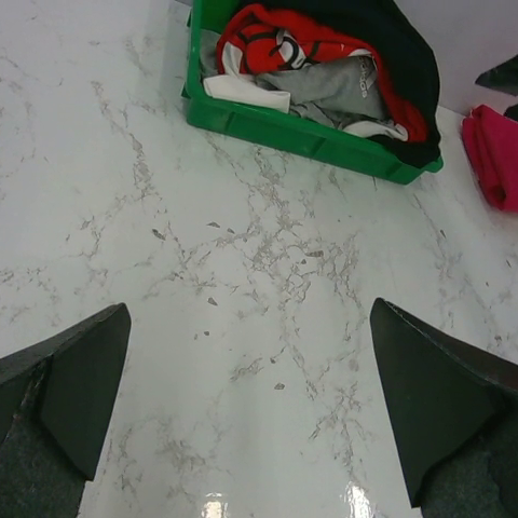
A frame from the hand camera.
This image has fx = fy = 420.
- How far forward of the tool tip is the green plastic bin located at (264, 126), along the tool axis? Roughly is fine.
- Estimated 15 in.
- With respect to the gripper, is the green plastic bin located on the left or on the right?
- Right, that's it.
